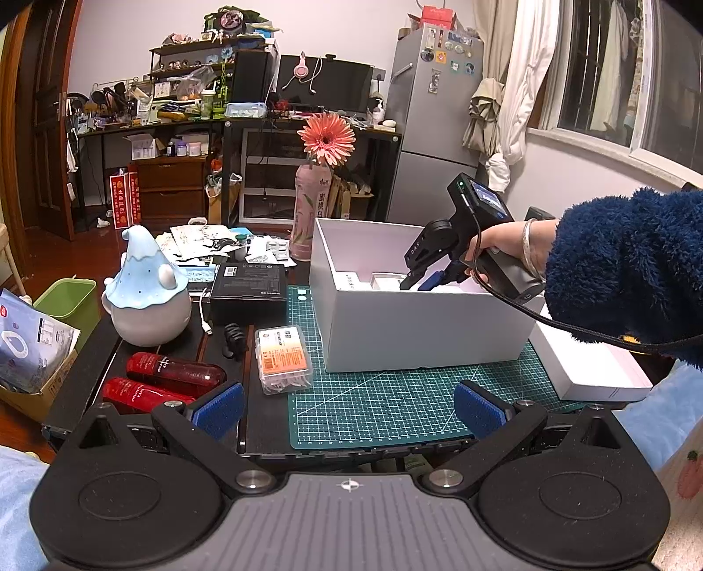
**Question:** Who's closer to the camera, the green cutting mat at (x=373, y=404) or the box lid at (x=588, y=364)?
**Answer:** I'd say the green cutting mat.

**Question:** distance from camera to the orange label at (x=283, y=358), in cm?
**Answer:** 33.3 cm, roughly.

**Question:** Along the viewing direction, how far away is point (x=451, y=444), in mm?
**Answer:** Its depth is about 305 mm.

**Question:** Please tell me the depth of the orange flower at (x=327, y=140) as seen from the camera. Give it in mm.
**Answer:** Roughly 490 mm from the viewpoint.

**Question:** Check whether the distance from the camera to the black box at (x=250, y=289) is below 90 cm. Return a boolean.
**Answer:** true

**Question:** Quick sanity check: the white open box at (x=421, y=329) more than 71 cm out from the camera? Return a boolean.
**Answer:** false

